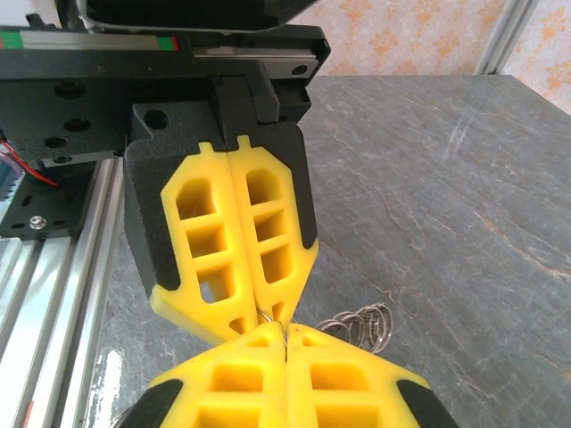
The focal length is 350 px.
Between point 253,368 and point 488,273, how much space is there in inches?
13.25

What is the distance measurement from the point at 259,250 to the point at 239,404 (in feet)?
0.170

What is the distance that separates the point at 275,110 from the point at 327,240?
255 millimetres

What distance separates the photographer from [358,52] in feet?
2.252

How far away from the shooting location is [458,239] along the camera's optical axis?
0.368 m

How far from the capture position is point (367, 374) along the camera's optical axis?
0.219 feet

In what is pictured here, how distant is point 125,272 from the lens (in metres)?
0.308

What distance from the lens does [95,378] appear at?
245 mm

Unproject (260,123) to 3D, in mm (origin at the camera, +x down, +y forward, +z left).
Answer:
(-27, 107, 9)

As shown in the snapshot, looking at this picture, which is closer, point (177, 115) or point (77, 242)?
point (177, 115)

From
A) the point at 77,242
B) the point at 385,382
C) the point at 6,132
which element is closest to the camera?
the point at 385,382

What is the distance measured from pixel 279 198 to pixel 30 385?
0.252m

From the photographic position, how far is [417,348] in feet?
0.916

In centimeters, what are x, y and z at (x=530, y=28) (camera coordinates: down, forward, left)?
(-35.5, 67.4, -47.1)

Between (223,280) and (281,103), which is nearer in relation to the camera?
(223,280)

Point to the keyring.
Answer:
(361, 322)

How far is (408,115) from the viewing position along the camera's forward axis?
0.550 m

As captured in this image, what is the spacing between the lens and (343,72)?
0.712 m
